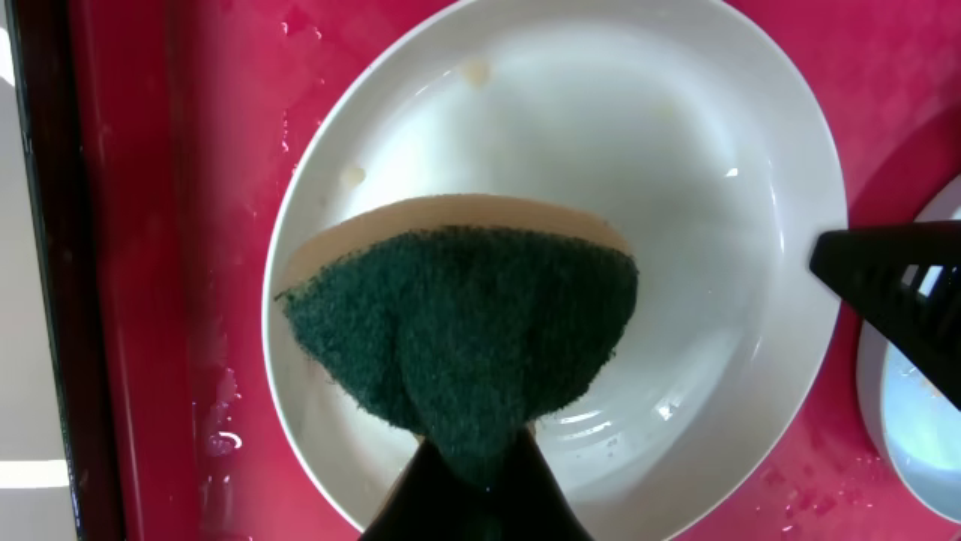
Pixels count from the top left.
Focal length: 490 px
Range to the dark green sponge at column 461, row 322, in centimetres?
The dark green sponge at column 461, row 322 sits about 7.0 centimetres away.
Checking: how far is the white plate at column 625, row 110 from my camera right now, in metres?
It's 0.150 metres away.
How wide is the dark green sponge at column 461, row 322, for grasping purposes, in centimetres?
About 3.8 centimetres, judging by the image.
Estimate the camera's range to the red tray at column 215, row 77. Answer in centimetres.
Estimated at 12.3 centimetres.
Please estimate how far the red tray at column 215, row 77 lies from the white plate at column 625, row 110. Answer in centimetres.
11.5 centimetres or so.
